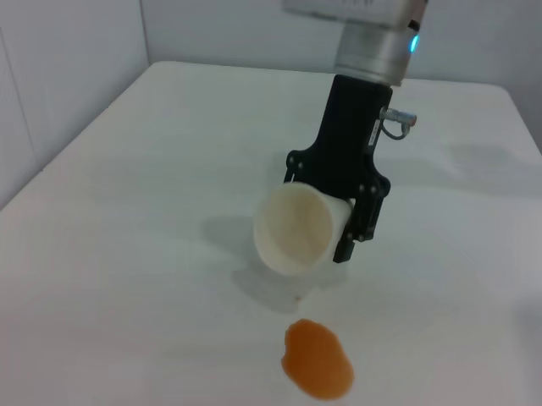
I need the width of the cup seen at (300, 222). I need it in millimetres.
70 millimetres

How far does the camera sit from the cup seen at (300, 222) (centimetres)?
41.3 centimetres

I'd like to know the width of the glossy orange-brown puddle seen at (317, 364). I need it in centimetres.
6.6 centimetres

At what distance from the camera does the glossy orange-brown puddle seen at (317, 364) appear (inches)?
15.2 inches

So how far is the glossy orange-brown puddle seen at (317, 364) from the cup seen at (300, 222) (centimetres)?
10.9 centimetres

